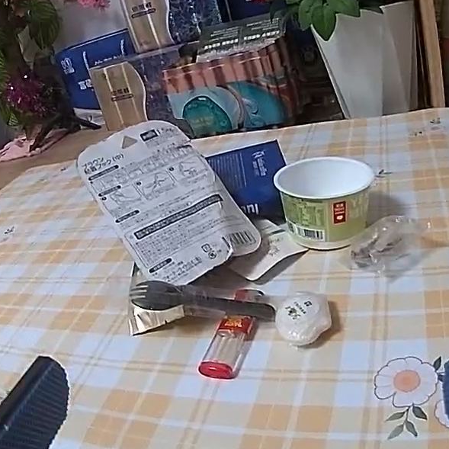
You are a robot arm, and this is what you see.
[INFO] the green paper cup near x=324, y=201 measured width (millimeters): 72
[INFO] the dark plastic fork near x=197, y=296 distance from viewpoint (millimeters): 336
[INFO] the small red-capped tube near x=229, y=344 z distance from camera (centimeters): 31.7
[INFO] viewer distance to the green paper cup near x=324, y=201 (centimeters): 36.8
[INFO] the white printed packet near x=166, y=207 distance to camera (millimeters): 388
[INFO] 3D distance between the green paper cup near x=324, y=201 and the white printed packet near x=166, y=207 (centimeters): 13.0
